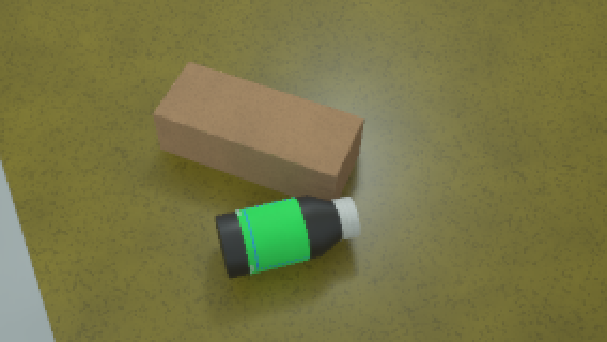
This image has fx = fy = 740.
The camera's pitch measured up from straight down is 35°.
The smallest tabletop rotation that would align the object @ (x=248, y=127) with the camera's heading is 69°.
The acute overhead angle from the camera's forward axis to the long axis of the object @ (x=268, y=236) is 72°.
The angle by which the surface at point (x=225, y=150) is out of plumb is 1°.
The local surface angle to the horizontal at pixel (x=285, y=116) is 0°.
